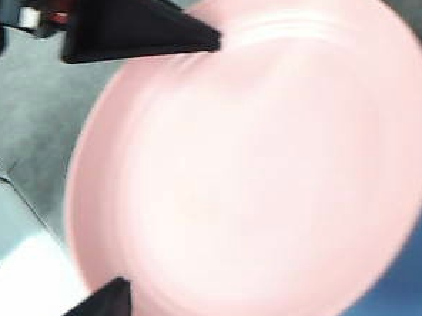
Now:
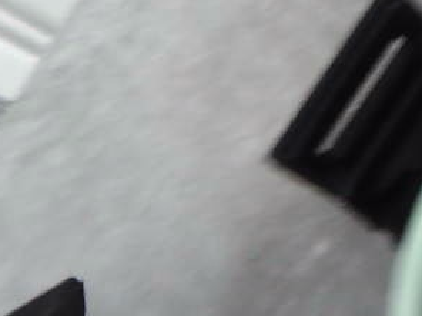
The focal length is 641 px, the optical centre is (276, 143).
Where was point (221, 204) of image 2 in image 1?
out of view
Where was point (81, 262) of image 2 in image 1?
hidden
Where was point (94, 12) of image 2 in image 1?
out of view
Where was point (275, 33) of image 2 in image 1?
out of view
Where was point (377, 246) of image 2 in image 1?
out of view
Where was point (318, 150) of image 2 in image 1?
out of view
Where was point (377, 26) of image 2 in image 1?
out of view
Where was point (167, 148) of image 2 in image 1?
out of view
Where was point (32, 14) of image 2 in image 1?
out of view
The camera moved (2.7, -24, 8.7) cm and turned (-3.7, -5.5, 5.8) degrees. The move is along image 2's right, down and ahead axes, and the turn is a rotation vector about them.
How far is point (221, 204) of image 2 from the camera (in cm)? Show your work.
In image 1: out of view, so can't triangulate
Depth ≈ 47.8 cm
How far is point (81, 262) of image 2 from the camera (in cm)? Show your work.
In image 1: hidden, so can't triangulate
Depth ≈ 55.8 cm
